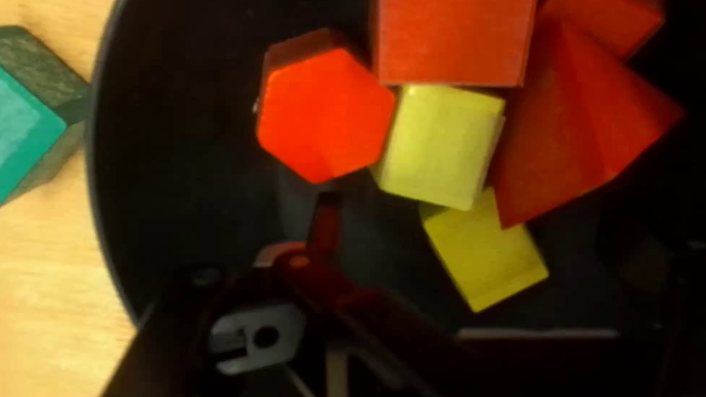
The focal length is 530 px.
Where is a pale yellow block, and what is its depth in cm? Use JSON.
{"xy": [441, 147], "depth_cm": 14.6}
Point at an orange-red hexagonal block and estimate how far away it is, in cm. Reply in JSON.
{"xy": [325, 114], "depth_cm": 14.1}
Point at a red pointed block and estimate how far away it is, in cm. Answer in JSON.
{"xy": [590, 119], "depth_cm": 12.7}
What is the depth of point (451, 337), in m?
0.088
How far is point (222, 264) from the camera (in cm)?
15.1
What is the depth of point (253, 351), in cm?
11.3
